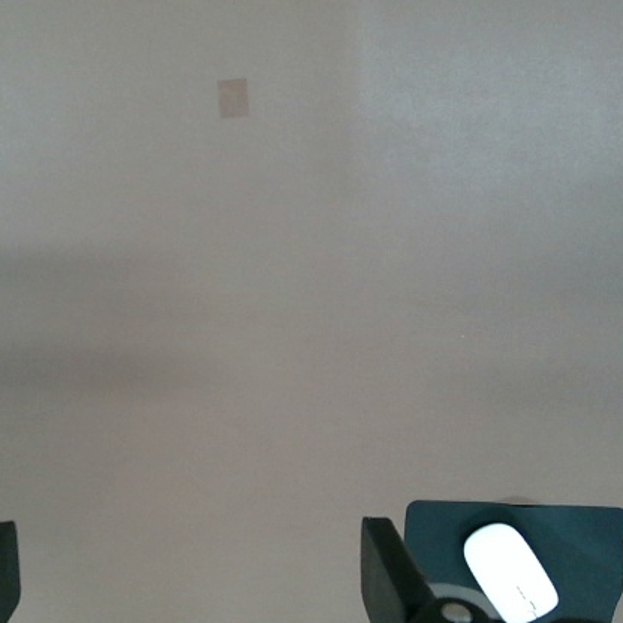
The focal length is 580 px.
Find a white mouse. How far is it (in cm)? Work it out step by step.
Pixel: (505, 566)
Edges: (480, 529), (539, 618)
Span in the image = sqrt((539 - 480)**2 + (618 - 529)**2) = 107 px
Physical span ~ 10.4 cm
Distance from the camera = focal length * physical span / span in the image = 580 * 10.4 / 107 = 56.4 cm
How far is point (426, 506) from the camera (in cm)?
54.4
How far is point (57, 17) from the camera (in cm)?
46.1
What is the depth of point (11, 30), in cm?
46.4
